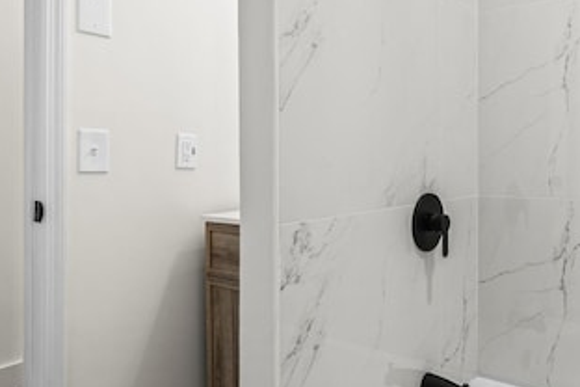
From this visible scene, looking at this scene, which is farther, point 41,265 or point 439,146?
point 41,265

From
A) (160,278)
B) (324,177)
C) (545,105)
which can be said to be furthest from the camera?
(160,278)

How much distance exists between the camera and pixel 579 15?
109cm

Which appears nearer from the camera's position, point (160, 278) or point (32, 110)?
point (32, 110)

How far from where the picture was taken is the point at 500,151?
128cm

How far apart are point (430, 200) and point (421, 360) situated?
0.37m

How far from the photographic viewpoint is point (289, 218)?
0.85 meters

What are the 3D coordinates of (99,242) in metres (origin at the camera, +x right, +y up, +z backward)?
(-0.52, -0.14, -1.67)

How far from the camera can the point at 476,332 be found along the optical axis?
1.37m

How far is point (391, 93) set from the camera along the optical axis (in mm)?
1033

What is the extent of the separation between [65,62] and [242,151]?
908mm

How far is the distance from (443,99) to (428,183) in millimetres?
215

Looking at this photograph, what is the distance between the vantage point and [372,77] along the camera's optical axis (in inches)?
38.7

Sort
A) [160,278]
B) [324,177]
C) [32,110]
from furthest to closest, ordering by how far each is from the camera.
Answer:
[160,278] > [32,110] > [324,177]

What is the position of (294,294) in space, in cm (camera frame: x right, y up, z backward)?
(2, -16, -87)

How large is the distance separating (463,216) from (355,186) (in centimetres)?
46

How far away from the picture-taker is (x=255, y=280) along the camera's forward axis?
0.86m

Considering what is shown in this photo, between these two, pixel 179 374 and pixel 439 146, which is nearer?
pixel 439 146

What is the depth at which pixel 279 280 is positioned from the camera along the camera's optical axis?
84cm

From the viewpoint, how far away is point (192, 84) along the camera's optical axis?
188cm

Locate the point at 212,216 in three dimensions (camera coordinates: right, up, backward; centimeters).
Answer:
(-23, -7, -181)

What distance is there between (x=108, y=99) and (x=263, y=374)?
1.09 meters

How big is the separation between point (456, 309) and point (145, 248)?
3.33 ft
